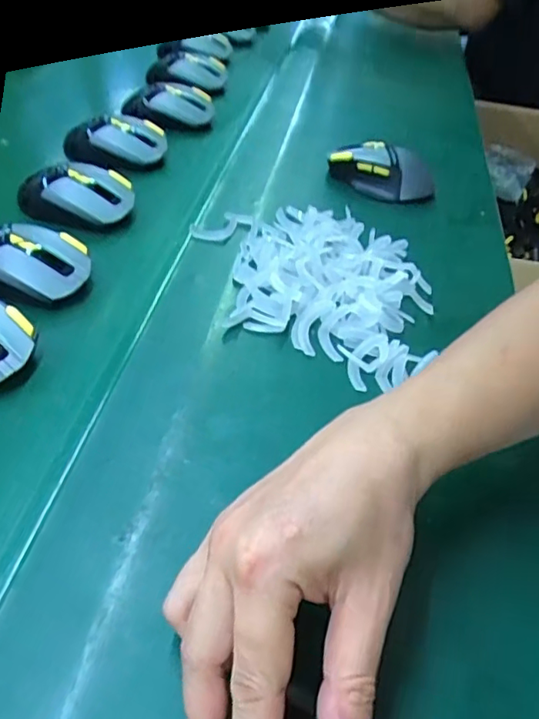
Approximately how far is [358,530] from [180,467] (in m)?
0.144

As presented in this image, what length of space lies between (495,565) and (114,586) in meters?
0.207

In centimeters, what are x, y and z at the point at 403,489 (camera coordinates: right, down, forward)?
(5.9, 5.7, 24.9)

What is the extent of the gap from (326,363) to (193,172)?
382 mm

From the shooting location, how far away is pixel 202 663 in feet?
0.748

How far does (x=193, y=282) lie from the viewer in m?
0.485

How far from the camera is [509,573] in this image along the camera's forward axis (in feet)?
1.032

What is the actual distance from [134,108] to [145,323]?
1.372ft

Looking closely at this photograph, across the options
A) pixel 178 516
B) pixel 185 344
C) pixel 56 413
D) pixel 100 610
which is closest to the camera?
pixel 100 610

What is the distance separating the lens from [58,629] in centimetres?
27.4

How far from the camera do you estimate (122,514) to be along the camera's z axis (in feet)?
1.053

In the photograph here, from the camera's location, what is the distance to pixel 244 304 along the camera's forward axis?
1.494 ft

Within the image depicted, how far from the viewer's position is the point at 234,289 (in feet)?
1.563

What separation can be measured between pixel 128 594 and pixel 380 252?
1.159 feet

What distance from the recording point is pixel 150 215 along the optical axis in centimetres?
59.7

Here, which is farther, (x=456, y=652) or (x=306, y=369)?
(x=306, y=369)

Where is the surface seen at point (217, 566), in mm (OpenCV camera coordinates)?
(-22, 87, 238)

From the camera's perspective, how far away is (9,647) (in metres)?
0.269

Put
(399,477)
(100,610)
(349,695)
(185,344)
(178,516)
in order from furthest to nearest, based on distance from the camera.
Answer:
(185,344), (178,516), (100,610), (399,477), (349,695)

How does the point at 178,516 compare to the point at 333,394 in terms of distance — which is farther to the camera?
the point at 333,394

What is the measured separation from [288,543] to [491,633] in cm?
14.6

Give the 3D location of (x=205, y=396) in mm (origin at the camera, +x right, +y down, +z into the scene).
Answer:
(-45, 25, 392)

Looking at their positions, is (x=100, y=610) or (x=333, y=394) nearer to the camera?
(x=100, y=610)
